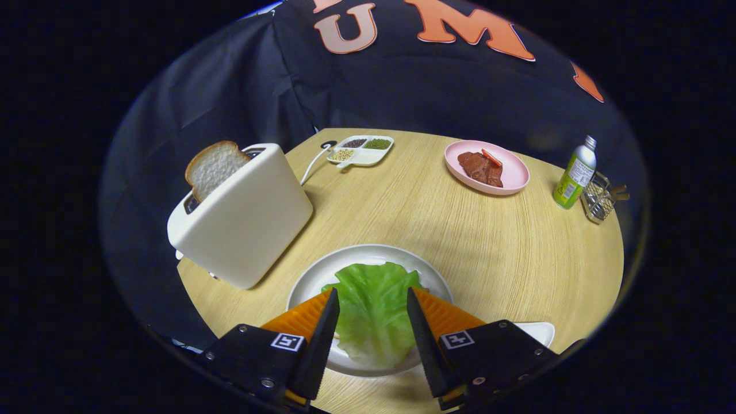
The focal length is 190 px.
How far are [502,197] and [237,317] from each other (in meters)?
0.533

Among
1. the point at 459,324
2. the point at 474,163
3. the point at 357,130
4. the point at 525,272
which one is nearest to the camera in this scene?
the point at 459,324

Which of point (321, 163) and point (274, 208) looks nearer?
point (274, 208)

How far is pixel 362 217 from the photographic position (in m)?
0.322

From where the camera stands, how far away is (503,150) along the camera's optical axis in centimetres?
37.2

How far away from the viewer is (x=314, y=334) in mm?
75

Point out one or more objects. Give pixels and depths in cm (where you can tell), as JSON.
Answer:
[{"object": "small wire basket", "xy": [601, 198]}, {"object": "green-labelled bottle", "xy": [575, 172]}, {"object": "white tray", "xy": [540, 330]}, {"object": "green lettuce leaf", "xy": [374, 310], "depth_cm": 17.5}, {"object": "white toaster", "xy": [247, 222], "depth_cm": 20.4}, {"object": "round white plate", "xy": [322, 273], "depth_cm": 23.3}]

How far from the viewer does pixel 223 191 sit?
165 mm

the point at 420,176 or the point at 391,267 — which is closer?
the point at 391,267

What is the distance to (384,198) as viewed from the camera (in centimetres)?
34.6

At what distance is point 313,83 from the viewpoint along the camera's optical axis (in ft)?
2.290

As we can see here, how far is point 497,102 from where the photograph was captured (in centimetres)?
37.4

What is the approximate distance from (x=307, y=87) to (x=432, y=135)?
734 mm

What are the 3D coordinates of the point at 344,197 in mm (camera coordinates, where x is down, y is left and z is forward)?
(-38, 58, 366)

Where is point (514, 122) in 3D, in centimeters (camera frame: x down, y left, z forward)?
(-32.4, -43.4, 38.8)

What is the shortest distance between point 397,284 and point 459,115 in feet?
1.993

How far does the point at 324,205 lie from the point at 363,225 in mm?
100

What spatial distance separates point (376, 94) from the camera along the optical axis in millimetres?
605
